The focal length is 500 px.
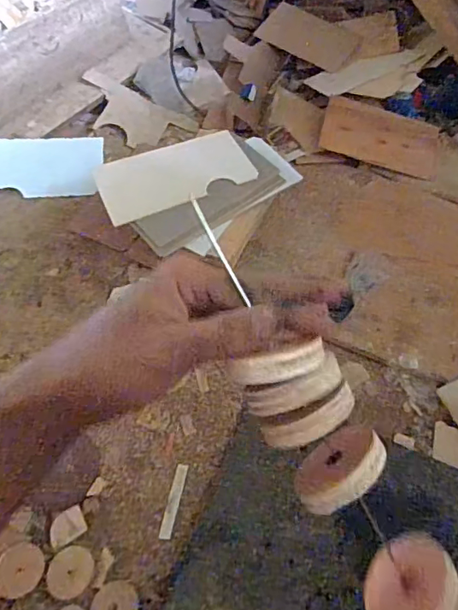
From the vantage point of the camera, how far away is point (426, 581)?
0.926 feet

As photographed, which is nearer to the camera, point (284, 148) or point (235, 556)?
point (235, 556)

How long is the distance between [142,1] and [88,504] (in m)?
1.189

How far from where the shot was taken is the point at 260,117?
3.413ft

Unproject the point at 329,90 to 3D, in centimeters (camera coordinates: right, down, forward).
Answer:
(23.0, -49.6, 106.3)

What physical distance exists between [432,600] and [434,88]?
3.298 ft

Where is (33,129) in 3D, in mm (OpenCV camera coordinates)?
(-417, -384, 1080)

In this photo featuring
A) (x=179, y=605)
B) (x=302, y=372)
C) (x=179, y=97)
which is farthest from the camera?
(x=179, y=97)

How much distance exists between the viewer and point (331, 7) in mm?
1238

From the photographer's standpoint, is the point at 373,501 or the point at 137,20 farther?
the point at 137,20

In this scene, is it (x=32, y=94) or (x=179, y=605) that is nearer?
(x=179, y=605)

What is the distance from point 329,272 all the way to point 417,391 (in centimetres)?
24.3

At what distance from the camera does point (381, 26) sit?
42.67 inches

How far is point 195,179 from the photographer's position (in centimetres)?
82.1

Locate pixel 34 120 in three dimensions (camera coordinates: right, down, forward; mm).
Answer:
(-432, -420, 1120)

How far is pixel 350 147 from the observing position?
1.026 metres

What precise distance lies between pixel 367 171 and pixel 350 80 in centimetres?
22.8

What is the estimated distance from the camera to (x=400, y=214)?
94.7cm

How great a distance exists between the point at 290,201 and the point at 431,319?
1.146 feet

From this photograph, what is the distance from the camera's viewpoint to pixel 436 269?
87.7cm

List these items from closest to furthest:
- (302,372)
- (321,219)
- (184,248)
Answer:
(302,372) → (184,248) → (321,219)

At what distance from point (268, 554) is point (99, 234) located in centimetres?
60.3

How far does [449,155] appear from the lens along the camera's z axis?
970 millimetres
